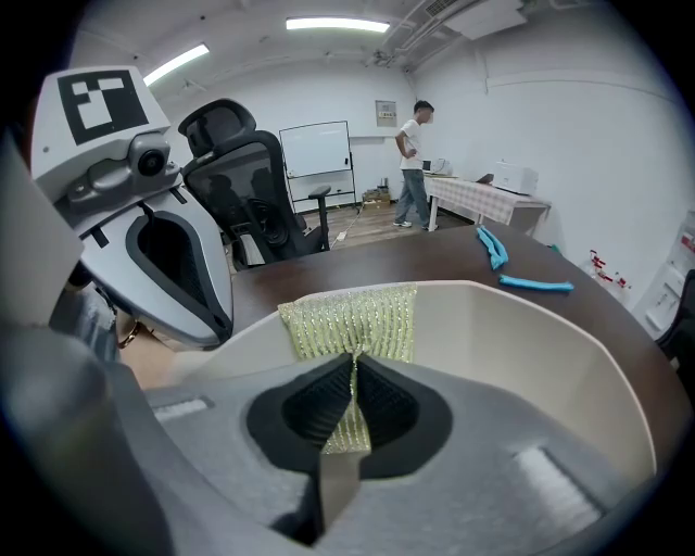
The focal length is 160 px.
Give me the range from the camera to the point at (441,295).
10.9cm
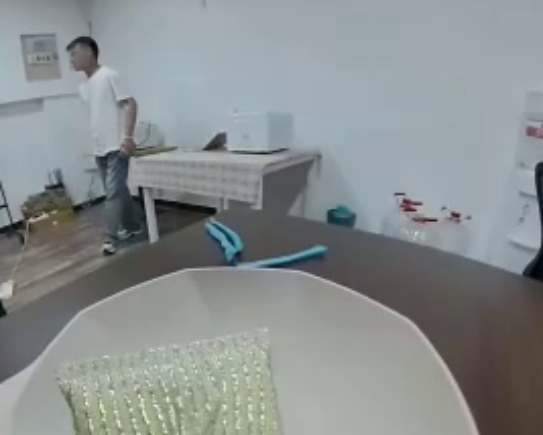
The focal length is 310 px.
Give me the range from the camera to the point at (133,74).
334.1cm
